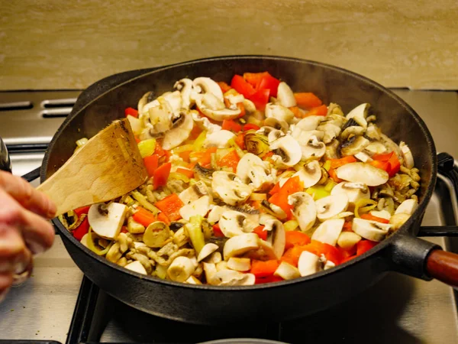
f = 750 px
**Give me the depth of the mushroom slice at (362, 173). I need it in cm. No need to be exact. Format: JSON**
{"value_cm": 56}

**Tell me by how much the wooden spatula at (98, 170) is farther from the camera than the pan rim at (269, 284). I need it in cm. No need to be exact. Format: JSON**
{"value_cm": 8}

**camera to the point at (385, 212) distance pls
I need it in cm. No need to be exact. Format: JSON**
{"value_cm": 54}

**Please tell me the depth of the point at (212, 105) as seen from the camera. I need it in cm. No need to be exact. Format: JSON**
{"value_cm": 63}

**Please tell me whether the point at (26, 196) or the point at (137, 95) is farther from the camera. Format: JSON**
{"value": "point at (137, 95)"}

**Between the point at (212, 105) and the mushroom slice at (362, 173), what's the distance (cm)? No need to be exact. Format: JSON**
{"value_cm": 15}

